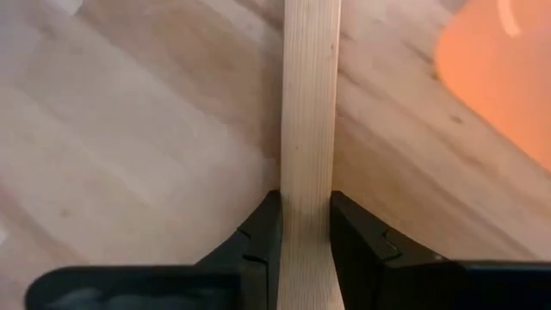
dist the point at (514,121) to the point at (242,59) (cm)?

10

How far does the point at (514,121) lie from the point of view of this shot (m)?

0.10

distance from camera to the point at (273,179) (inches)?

4

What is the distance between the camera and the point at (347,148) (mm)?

101

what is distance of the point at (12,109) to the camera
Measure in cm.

11

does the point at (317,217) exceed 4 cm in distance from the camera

yes

